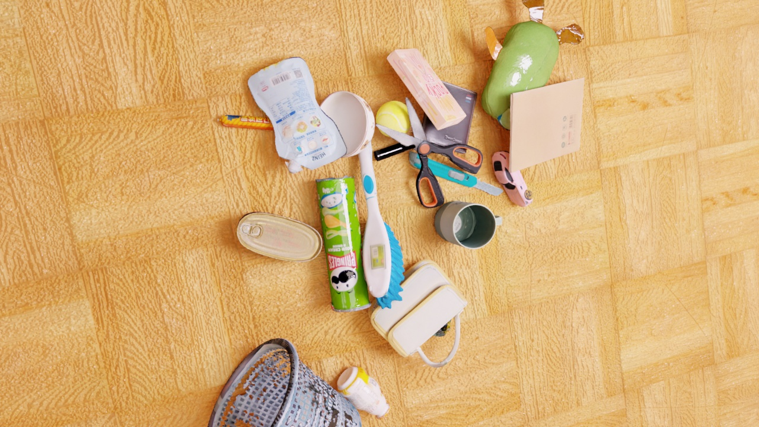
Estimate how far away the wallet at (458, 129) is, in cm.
101.8
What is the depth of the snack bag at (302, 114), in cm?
92.3
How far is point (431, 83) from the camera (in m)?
0.95
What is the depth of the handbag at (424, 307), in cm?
100.1
